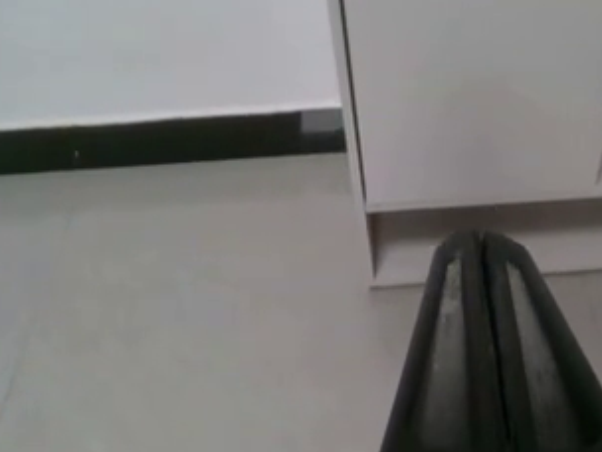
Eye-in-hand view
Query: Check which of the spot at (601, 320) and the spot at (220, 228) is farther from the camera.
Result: the spot at (220, 228)
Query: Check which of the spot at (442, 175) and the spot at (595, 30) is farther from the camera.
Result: the spot at (442, 175)
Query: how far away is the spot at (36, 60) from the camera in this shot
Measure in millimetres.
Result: 815 millimeters
